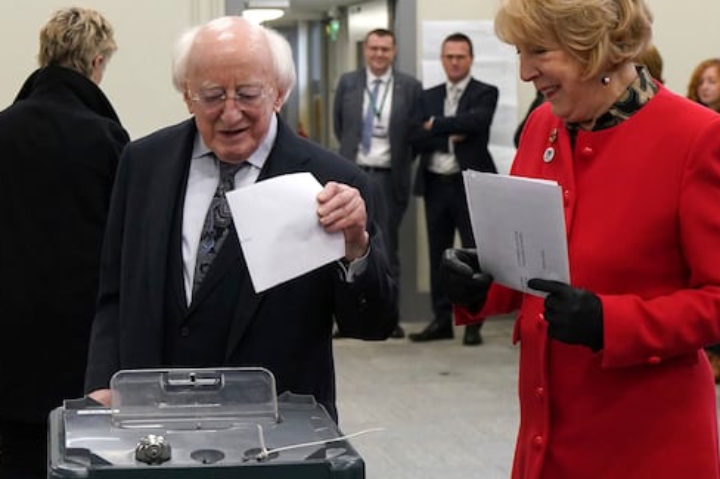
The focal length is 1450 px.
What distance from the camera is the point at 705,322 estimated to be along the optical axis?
2.10m

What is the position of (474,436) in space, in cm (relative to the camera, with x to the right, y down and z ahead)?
(47, 81, 594)

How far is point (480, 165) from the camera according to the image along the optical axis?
26.9ft

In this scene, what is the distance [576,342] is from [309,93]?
33.1ft

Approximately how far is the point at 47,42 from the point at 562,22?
6.39ft

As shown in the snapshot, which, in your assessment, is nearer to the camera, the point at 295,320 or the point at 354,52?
the point at 295,320

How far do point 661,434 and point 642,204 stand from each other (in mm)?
351

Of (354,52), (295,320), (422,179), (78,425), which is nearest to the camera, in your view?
(78,425)

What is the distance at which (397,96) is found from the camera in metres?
8.37

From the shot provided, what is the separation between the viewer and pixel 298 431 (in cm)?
206

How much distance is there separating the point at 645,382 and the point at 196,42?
94 cm

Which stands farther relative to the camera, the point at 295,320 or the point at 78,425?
the point at 295,320

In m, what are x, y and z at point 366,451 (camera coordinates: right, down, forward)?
(0.03, 0.83, 5.68)

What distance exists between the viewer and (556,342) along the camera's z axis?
2.29 meters

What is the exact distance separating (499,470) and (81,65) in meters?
2.42

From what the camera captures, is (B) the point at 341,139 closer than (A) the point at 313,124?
Yes

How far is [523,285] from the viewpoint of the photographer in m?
2.24

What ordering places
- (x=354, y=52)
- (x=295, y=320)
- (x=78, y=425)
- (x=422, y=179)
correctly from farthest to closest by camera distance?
1. (x=354, y=52)
2. (x=422, y=179)
3. (x=295, y=320)
4. (x=78, y=425)

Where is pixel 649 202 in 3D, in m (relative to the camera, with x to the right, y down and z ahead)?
(0.43, -0.06, 2.17)

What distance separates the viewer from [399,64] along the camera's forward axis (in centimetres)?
894

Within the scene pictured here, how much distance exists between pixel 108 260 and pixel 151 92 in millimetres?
6111

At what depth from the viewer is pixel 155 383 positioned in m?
2.15

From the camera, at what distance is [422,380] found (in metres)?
7.22
